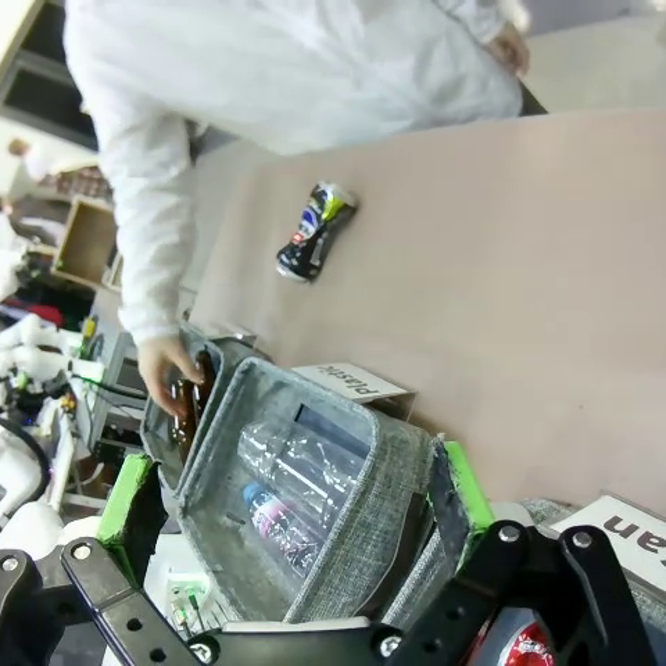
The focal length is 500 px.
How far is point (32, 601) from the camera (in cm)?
8.6
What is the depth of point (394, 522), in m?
0.372
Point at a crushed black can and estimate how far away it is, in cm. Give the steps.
Position in the image: (329, 208)
Endpoints: (291, 278), (340, 188)
Size in the image = √((340 − 291)² + (278 − 188)²) = 102 px
Real size ≈ 13.7 cm
Depth = focal length × real size / size in the image = 500 × 13.7 / 102 = 67.2 cm
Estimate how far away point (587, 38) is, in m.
1.158
